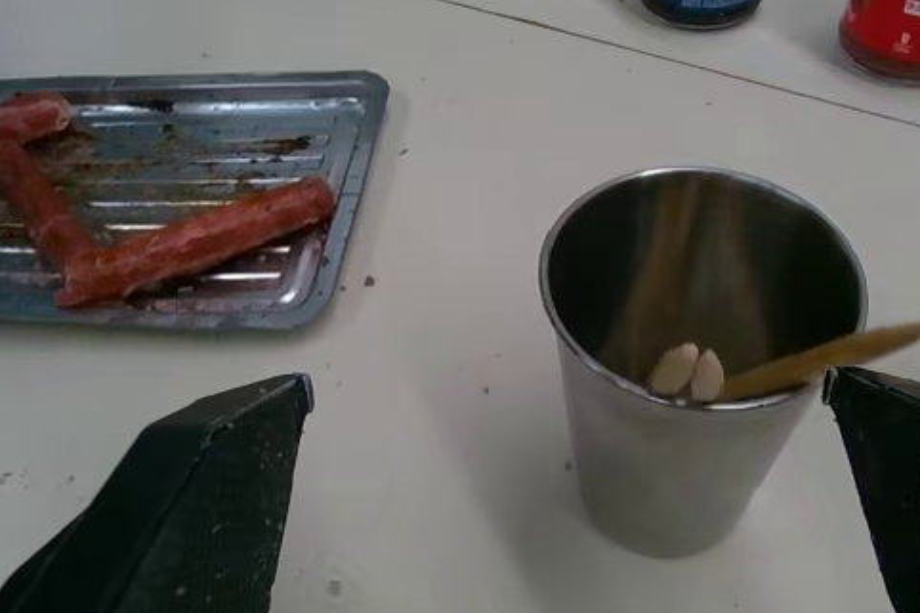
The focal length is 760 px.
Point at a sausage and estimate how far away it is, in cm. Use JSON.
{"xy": [212, 237], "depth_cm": 25.3}
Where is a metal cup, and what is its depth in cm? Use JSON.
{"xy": [712, 258], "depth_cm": 18.0}
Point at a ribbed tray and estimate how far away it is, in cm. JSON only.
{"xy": [157, 151], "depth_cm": 30.8}
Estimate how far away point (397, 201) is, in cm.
29.2
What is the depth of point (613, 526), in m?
0.199
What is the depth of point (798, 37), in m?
0.357
